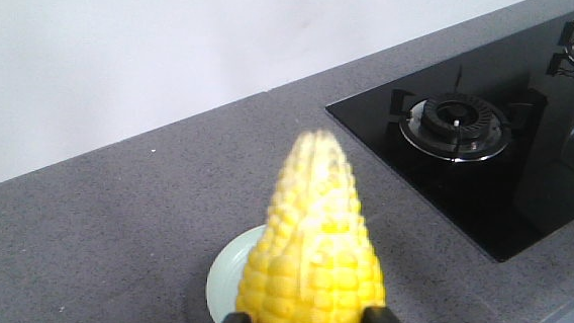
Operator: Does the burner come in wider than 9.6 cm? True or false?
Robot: true
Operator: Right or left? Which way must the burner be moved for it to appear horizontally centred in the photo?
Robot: left
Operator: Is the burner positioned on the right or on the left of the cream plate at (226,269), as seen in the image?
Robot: right
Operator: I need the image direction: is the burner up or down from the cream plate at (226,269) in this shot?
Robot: up
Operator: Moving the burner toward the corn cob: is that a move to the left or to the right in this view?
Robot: left
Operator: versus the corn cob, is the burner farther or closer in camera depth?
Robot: farther
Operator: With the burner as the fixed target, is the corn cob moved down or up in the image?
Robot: up
